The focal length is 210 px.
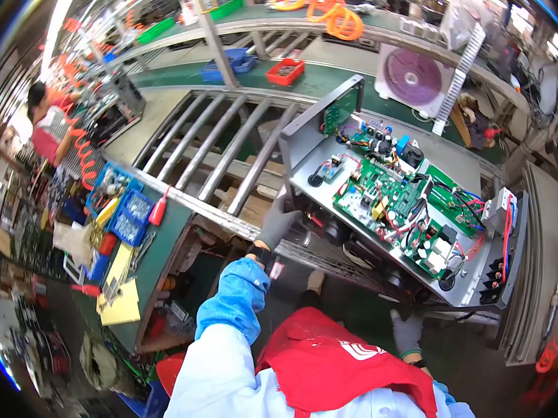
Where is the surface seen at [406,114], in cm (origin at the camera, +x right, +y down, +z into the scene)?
(59.4, -44.4, 79.9)

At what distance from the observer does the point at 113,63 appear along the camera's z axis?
1190 millimetres

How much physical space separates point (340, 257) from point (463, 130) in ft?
2.730

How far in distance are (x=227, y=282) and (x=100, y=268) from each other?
0.825 metres

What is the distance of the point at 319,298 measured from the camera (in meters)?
1.178

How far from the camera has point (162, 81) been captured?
135.5 cm

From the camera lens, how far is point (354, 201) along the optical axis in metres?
0.369

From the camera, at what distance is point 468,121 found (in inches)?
23.21

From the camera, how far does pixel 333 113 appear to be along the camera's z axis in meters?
0.383

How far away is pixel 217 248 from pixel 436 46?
1.377 meters

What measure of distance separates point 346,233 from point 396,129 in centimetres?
59.1

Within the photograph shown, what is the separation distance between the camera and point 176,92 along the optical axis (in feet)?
3.698

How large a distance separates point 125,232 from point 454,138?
1501 mm

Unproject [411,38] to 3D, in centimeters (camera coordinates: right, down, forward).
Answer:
(41.2, -54.2, 41.5)

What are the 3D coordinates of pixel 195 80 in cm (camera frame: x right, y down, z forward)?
(-57.5, -86.0, 118.3)

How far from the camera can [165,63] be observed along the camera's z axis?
1.522 m

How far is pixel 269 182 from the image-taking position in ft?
3.389
